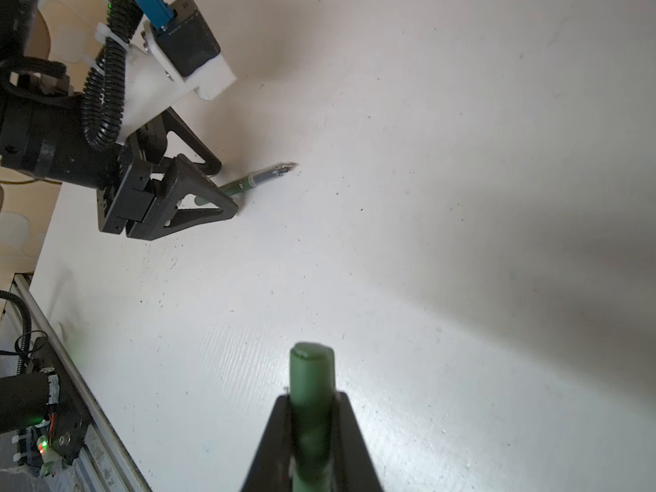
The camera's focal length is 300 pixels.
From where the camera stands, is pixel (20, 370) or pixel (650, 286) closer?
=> Pixel (650, 286).
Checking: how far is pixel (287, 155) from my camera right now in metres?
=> 0.263 metres.
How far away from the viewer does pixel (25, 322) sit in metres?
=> 0.430 metres.
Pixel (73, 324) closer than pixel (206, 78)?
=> No.
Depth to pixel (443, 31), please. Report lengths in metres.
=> 0.212 metres.
